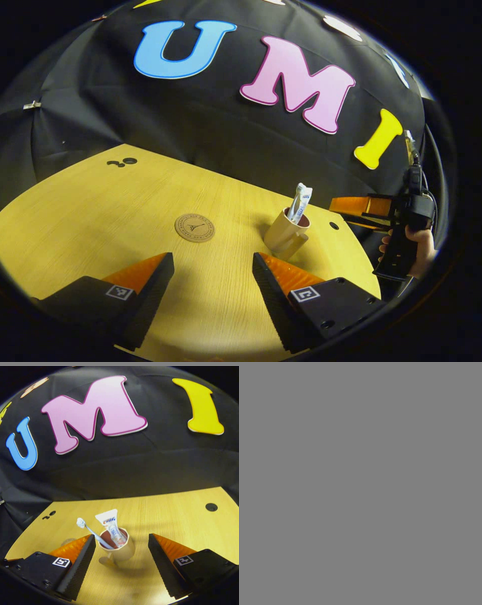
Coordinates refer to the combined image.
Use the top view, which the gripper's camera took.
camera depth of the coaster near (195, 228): 31.0 cm
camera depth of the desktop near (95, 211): 21.6 cm
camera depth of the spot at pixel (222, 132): 50.6 cm
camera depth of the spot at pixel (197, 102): 43.8 cm
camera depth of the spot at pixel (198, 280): 20.4 cm
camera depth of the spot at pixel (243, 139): 51.9 cm
